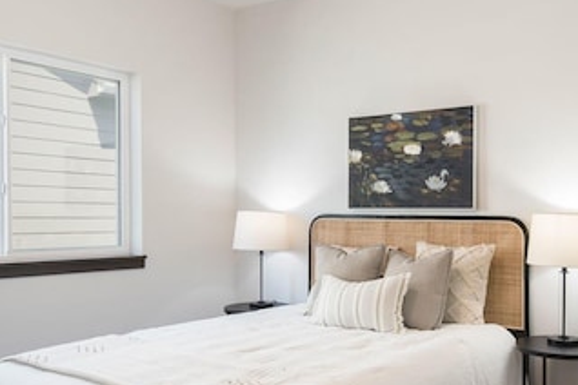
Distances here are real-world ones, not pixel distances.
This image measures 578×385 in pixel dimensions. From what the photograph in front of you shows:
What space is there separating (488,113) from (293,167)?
1.60 meters

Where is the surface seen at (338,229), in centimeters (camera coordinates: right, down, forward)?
(36, 26, 399)

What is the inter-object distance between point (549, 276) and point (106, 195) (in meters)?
2.97

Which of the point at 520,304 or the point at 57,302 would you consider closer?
the point at 520,304

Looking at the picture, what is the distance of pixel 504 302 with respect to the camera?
313 centimetres

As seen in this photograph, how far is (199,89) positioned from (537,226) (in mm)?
2815

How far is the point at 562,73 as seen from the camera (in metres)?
3.00

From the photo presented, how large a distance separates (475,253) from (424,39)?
1.42 metres

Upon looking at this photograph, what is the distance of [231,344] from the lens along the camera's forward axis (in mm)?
2715

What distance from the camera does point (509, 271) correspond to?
3.13m

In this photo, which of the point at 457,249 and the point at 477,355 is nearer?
the point at 477,355

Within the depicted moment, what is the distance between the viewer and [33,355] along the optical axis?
8.47 ft

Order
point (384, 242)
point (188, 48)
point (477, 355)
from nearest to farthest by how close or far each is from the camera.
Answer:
point (477, 355), point (384, 242), point (188, 48)

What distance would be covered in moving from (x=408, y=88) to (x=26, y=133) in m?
2.33

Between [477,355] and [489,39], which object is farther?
[489,39]

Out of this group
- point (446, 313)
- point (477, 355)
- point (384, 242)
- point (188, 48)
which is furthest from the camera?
point (188, 48)

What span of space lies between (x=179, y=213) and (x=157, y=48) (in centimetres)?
117

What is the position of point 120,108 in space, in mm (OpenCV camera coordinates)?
(-1109, -572, 4323)

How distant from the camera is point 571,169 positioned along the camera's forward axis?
295cm

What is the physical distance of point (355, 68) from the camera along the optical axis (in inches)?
158

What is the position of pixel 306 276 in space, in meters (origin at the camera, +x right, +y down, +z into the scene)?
(0.14, 0.62, 4.27)

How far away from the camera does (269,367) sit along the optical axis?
2.31 meters

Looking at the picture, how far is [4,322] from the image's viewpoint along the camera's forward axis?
3596mm
